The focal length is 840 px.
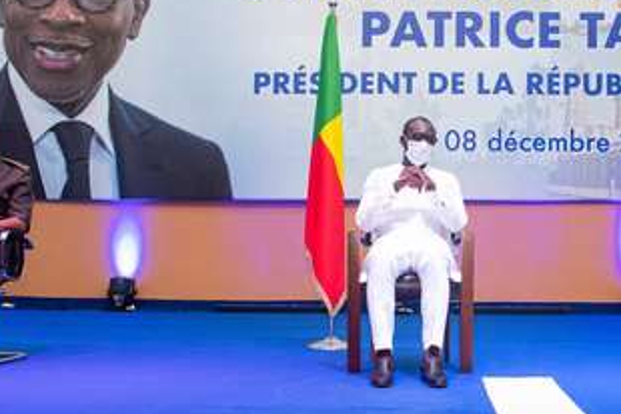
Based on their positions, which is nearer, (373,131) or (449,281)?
(449,281)

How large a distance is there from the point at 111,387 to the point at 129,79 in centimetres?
364

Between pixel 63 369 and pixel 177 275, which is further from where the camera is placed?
pixel 177 275

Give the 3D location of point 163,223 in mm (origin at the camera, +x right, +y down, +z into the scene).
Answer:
(-1104, 127, 6628)

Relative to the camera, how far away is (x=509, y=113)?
20.3ft

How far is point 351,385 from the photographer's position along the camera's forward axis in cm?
340

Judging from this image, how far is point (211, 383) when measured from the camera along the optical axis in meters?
3.50

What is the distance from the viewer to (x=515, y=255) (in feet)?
20.4

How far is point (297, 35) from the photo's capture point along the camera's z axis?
21.4 feet

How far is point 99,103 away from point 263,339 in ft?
8.65

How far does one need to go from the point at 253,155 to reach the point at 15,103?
1.84 meters

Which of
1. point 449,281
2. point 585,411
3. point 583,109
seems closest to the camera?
point 585,411

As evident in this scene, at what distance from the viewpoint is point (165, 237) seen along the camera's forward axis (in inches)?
261

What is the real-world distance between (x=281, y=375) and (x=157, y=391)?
1.88ft

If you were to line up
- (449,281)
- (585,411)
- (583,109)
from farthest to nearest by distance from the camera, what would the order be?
(583,109), (449,281), (585,411)

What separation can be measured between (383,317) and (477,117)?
3048mm

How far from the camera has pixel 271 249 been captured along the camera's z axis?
651cm

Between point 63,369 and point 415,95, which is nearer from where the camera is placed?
point 63,369

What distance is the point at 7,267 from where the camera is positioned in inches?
158

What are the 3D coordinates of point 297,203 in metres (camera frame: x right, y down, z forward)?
(-0.09, -0.03, 6.46)

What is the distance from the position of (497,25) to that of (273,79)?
5.69ft

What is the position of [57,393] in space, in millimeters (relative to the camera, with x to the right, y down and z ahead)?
(-945, 705, 3305)

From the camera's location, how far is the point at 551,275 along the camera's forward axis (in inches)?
244
